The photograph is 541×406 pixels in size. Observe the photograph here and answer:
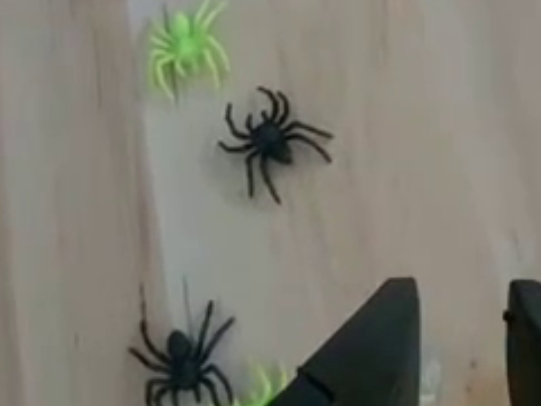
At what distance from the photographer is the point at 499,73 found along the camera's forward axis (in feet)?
0.677

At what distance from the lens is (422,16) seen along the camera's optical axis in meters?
0.218

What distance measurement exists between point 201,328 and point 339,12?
0.102 meters

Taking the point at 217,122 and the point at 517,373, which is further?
the point at 217,122

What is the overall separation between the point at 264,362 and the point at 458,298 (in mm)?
55

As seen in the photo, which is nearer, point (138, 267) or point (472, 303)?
point (472, 303)

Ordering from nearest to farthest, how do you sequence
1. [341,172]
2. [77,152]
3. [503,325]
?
1. [503,325]
2. [341,172]
3. [77,152]

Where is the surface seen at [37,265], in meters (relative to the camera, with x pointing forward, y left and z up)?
(0.225, 0.065, -0.018)

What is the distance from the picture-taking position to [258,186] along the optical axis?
215 mm

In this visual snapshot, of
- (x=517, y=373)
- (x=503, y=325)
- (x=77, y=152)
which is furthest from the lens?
(x=77, y=152)

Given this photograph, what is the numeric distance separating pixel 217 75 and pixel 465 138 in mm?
77

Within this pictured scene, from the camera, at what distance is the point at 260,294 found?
20.6cm

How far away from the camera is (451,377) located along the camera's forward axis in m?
0.187

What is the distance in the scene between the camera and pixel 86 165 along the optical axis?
0.756 ft

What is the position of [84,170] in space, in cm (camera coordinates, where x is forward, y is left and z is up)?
(23.0, 5.3, 1.0)

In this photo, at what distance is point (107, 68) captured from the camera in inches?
9.38

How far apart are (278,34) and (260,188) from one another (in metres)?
0.049

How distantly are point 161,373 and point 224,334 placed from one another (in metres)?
0.019

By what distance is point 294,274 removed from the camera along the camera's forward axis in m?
0.205

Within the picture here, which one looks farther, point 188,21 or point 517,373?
point 188,21

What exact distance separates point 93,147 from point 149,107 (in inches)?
0.80

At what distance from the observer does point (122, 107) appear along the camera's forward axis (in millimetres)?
233

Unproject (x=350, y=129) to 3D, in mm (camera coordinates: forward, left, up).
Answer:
(213, -24, 21)
